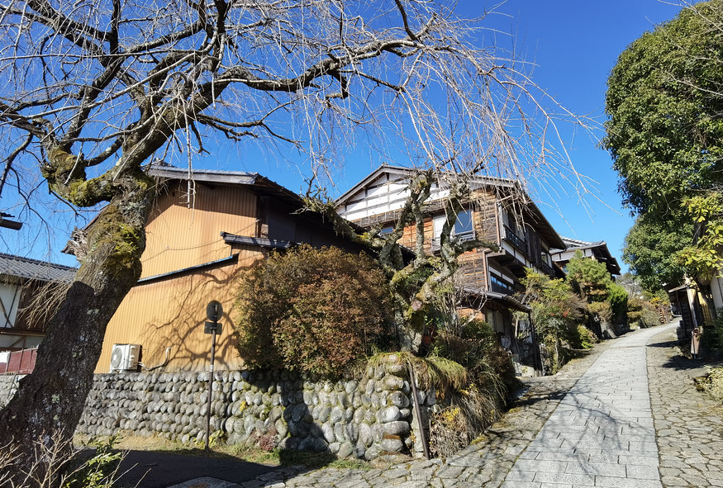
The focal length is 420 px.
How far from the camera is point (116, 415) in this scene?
11.3 metres

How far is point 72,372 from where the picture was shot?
14.6 feet

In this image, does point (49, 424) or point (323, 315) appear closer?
point (49, 424)

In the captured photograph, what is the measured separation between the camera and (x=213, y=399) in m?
9.39

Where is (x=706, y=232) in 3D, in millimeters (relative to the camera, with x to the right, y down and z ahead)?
(7487, -247, 8960)

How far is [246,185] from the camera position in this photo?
1107 centimetres

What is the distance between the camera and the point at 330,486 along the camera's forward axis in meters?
5.91

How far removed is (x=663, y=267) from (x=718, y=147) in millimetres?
10474

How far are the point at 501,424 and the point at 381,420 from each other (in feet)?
9.72

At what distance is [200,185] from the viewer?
39.1 feet

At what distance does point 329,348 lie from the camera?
25.7 ft

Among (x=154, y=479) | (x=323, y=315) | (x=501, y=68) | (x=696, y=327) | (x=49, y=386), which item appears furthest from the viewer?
(x=696, y=327)

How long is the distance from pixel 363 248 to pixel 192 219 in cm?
490

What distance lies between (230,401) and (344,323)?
11.4ft

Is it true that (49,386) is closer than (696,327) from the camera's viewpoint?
Yes

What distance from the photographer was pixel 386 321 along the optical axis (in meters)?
8.67

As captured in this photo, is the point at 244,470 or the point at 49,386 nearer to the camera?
the point at 49,386

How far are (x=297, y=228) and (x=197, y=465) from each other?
6368mm

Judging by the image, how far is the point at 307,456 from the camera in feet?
24.4

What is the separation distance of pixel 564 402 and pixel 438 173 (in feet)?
28.0

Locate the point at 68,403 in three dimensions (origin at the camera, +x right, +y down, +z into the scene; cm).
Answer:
(-301, 165, 440)

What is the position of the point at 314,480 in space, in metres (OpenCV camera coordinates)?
(-0.70, 3.52, 6.24)

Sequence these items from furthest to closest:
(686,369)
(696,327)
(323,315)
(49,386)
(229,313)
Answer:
(696,327) → (686,369) → (229,313) → (323,315) → (49,386)
